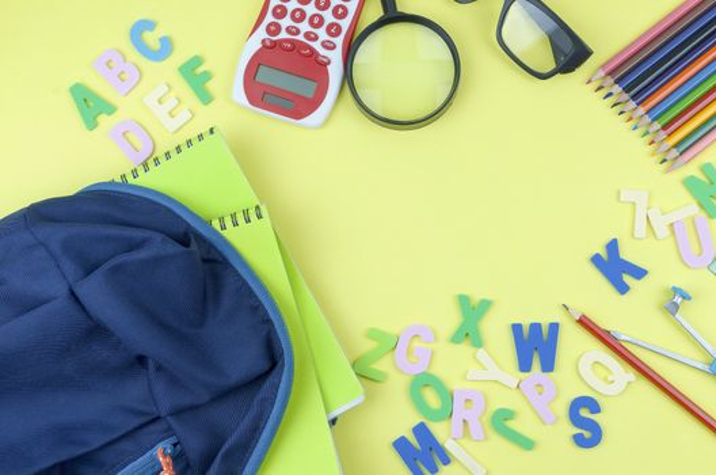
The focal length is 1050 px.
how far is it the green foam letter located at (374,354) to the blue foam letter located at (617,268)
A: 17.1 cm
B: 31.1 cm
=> A
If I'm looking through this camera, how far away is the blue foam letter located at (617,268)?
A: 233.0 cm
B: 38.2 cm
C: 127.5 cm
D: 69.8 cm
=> D
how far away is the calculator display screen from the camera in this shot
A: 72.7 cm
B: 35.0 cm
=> A
